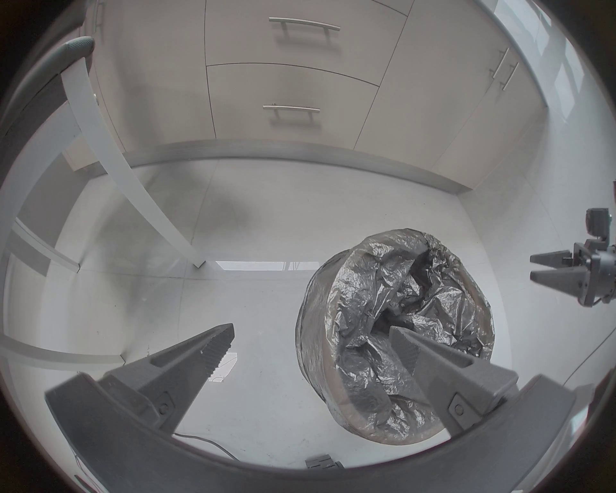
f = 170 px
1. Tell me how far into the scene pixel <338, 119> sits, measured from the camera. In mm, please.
~421 mm
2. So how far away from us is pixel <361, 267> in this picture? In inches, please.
~6 in
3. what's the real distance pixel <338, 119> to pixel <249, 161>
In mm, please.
~346 mm
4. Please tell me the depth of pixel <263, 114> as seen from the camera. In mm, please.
~387 mm
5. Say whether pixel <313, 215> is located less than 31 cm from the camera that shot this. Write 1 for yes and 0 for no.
0
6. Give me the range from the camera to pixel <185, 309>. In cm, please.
~31 cm
